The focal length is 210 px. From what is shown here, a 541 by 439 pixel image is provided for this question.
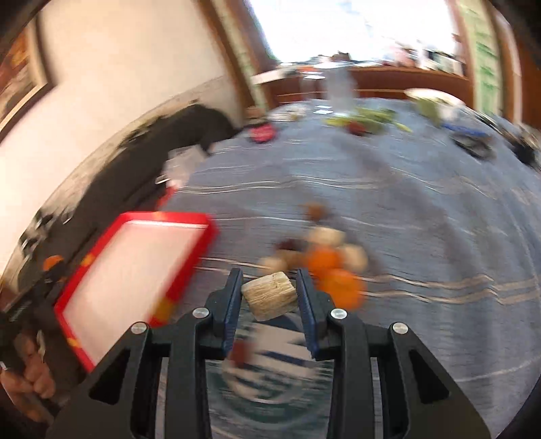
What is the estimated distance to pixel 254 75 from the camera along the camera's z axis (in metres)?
1.059

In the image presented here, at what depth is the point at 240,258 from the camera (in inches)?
9.07

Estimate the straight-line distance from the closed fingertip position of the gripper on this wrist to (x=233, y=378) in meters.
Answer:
0.095

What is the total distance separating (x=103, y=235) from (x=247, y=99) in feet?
4.606

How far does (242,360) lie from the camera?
0.145 metres

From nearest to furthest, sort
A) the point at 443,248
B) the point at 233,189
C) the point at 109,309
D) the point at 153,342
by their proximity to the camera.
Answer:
the point at 153,342 < the point at 443,248 < the point at 109,309 < the point at 233,189

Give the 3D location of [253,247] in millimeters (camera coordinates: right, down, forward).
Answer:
(-17, 27, 237)

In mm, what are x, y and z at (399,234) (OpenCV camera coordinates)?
(133, 12, 181)

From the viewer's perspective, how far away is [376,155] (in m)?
0.256

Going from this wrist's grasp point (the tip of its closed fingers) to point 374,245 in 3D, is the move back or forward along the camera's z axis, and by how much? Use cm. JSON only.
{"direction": "forward", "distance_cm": 5.4}

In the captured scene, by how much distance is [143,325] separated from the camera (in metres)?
0.065

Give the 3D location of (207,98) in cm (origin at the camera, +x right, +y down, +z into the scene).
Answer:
(-46.1, -95.8, 134.3)

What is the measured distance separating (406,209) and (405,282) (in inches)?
3.59

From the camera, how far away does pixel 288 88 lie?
1.003m

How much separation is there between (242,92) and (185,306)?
4.984 ft

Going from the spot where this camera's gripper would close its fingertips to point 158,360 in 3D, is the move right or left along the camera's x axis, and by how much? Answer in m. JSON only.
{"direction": "left", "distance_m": 0.045}

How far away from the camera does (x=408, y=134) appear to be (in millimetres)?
309

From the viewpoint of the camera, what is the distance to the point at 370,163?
0.264 m

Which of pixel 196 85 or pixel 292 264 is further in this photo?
pixel 196 85

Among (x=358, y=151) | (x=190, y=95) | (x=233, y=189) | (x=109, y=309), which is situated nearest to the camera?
(x=109, y=309)

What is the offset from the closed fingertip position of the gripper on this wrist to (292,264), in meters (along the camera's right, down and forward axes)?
(0.022, 0.001, 0.058)

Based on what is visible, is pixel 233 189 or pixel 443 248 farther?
pixel 233 189

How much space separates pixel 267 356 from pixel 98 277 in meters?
0.323

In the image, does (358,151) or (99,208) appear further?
(99,208)

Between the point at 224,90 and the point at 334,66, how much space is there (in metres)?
1.395

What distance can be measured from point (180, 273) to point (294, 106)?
59.5 cm

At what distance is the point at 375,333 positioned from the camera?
0.223ft
